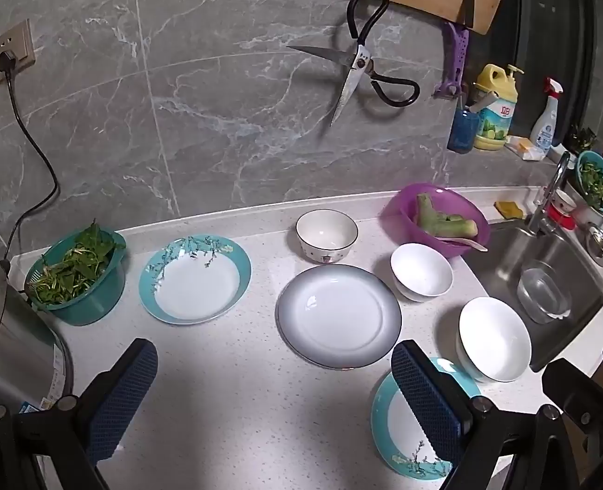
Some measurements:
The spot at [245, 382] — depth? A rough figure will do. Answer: 14 inches from the camera.
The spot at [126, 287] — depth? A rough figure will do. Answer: 18 inches from the camera.
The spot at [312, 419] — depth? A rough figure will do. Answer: 13 inches from the camera.
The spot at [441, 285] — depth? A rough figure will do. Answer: 18 inches from the camera.
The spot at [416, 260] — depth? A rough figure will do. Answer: 20 inches from the camera.
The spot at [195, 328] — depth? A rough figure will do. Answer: 16 inches from the camera.
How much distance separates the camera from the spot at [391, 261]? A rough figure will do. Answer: Its depth is about 18 inches.
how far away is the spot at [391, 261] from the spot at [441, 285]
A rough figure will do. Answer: 4 inches or so.
